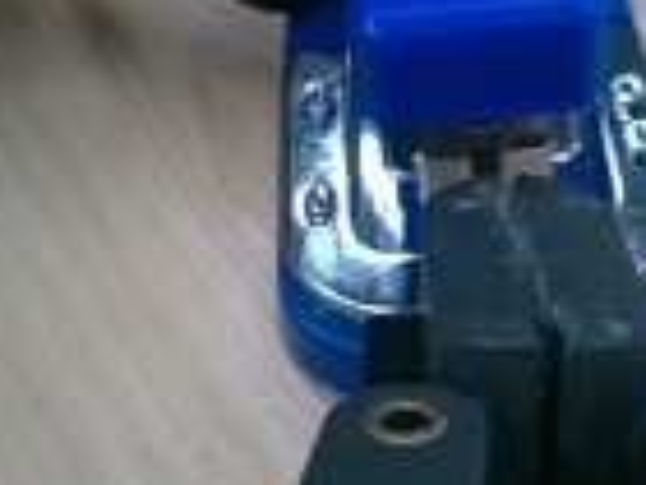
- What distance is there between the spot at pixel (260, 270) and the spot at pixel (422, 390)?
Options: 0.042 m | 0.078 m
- 0.078 m
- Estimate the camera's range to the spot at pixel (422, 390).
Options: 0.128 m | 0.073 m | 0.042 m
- 0.073 m
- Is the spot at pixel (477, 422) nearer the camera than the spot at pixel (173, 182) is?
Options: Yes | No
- Yes
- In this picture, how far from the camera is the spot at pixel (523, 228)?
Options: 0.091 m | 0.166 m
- 0.091 m
